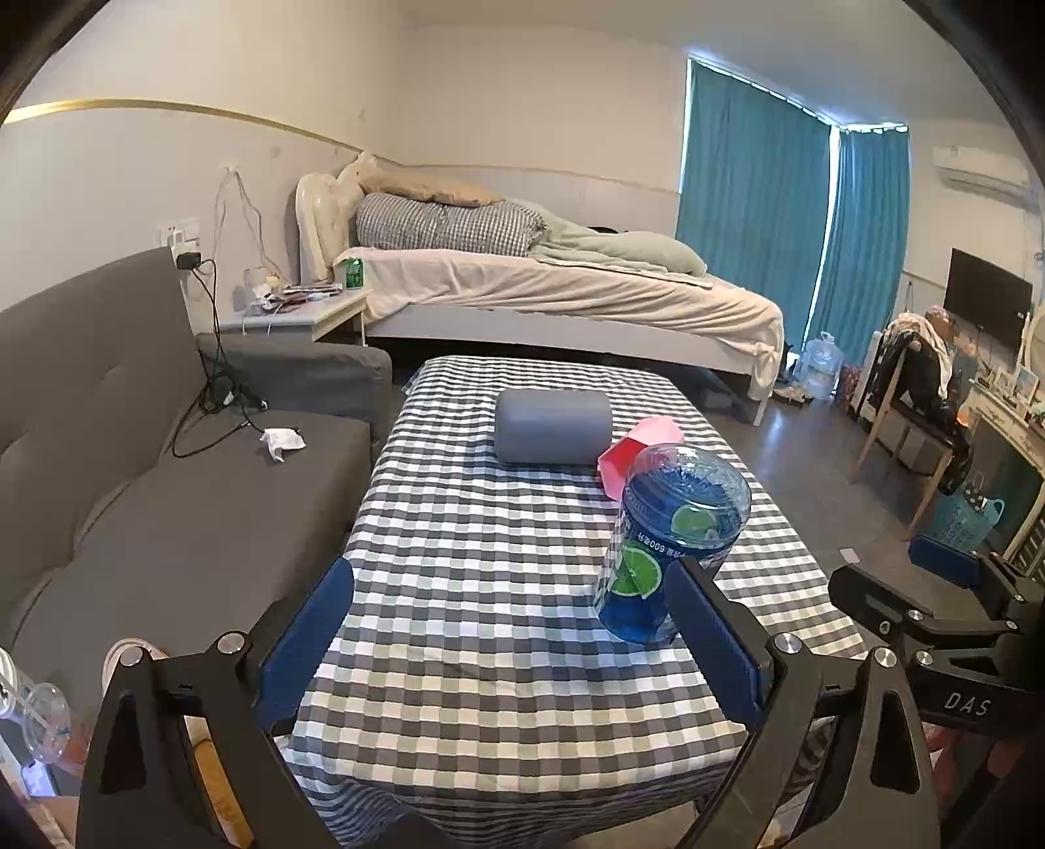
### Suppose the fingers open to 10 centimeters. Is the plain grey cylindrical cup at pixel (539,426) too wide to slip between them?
nope

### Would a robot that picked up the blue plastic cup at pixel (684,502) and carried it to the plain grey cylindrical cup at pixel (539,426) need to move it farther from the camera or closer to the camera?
farther

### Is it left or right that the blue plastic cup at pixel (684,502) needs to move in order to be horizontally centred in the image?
left

